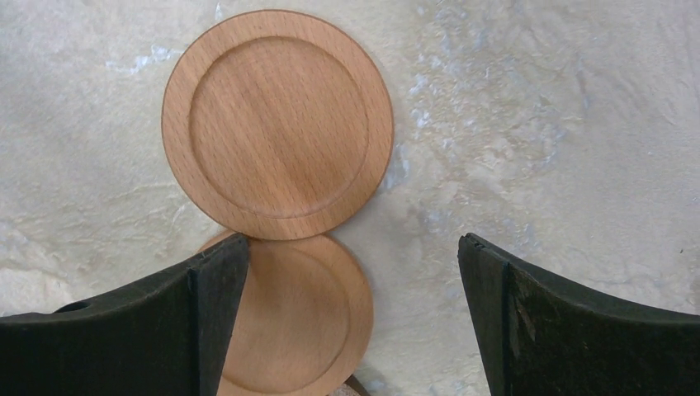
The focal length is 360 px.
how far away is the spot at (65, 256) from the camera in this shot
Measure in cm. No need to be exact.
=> Around 16cm.
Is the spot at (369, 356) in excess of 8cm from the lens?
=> Yep
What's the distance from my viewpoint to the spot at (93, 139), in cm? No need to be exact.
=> I'd say 14cm.
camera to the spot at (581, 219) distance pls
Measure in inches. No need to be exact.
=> I'd estimate 7in.
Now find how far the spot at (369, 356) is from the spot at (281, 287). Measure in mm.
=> It's about 66mm.
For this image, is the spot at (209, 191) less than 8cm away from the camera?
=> Nope
